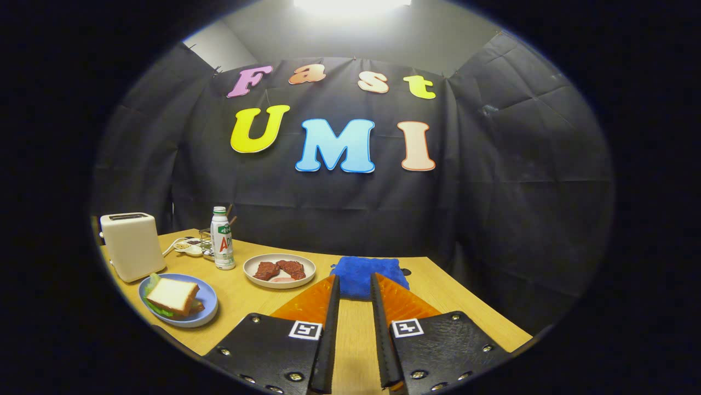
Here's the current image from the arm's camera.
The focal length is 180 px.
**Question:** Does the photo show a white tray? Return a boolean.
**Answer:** True

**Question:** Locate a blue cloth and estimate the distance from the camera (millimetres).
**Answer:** column 361, row 274, 392 mm

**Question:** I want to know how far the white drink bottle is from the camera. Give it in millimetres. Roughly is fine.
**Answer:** 385 mm.

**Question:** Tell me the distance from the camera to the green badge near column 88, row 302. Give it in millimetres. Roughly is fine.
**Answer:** No green badge in this image.

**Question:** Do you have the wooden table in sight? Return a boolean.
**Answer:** True

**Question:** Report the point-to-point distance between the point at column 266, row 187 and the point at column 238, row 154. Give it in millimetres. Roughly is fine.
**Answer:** 264 mm.

